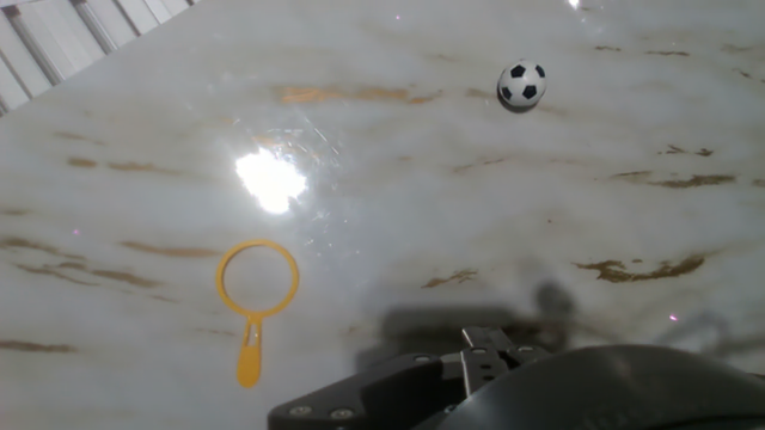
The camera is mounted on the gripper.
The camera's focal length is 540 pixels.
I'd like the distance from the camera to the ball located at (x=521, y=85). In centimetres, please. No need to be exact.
41 cm
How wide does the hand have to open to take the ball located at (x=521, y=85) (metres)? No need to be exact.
0.03 m
